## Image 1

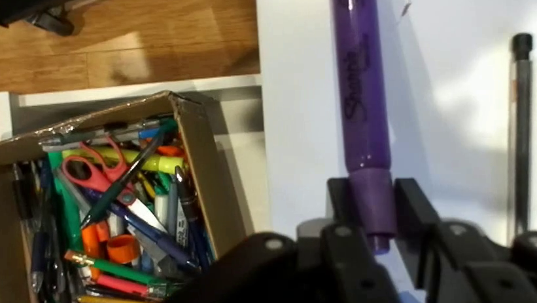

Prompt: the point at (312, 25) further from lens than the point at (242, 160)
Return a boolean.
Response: False

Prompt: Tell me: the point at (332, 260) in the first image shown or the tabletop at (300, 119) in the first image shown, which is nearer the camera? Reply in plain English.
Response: When the point at (332, 260) in the first image shown and the tabletop at (300, 119) in the first image shown are compared by distance to the camera, the closer is the point at (332, 260) in the first image shown.

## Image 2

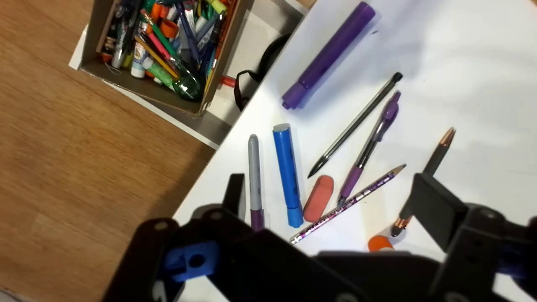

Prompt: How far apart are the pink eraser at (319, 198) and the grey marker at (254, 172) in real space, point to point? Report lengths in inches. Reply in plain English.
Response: Measured in 3D, the distance from the pink eraser at (319, 198) to the grey marker at (254, 172) is 3 inches.

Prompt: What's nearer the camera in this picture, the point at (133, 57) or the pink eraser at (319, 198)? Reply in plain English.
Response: Between the point at (133, 57) and the pink eraser at (319, 198), the lens is nearest to the pink eraser at (319, 198).

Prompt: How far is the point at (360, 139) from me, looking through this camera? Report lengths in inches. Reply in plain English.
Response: The picture puts the point at (360, 139) at a depth of 14 inches.

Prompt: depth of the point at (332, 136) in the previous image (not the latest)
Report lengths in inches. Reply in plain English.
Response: The camera's distance to the point at (332, 136) in the previous image (not the latest) comes out to 8 inches.

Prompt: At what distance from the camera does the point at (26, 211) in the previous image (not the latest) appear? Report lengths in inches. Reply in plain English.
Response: Measured from the camera, the point at (26, 211) in the previous image (not the latest) is 18 inches away.

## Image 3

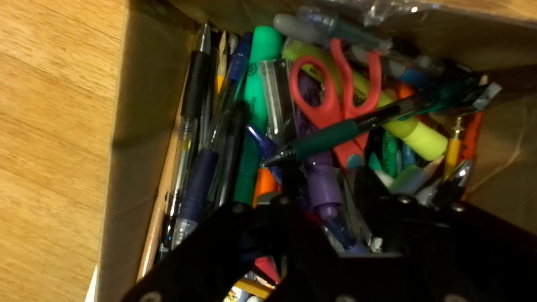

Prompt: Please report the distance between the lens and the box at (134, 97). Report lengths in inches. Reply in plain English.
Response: Along the camera's viewing axis, the box at (134, 97) is 6 inches out.

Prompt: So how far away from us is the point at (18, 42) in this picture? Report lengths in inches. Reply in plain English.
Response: The point at (18, 42) is at a depth of 29 inches.

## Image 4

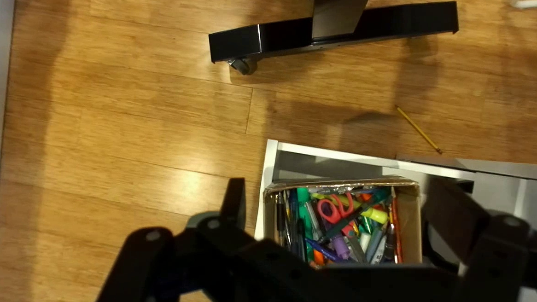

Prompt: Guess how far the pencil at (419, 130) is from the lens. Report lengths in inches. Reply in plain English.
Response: The distance from the camera to the pencil at (419, 130) is 37 inches.

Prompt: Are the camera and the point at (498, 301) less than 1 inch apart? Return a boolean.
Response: False

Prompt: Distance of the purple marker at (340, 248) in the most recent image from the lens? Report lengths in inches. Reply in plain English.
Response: The depth of the purple marker at (340, 248) in the most recent image is 19 inches.

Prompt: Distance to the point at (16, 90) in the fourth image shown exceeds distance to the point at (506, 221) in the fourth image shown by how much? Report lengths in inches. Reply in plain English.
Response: The front-to-back separation from the point at (506, 221) in the fourth image shown back to the point at (16, 90) in the fourth image shown is 39 inches.

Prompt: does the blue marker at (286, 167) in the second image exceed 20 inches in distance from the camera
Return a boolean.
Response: False

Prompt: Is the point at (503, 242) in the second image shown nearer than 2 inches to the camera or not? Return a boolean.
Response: False

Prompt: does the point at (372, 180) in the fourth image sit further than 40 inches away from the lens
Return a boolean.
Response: False

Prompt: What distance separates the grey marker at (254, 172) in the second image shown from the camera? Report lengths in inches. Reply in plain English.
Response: Relative to the camera, the grey marker at (254, 172) in the second image shown sits at a depth of 14 inches.

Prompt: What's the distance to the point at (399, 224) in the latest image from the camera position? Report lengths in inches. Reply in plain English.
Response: From where the picture was taken, the point at (399, 224) in the latest image is about 19 inches away.

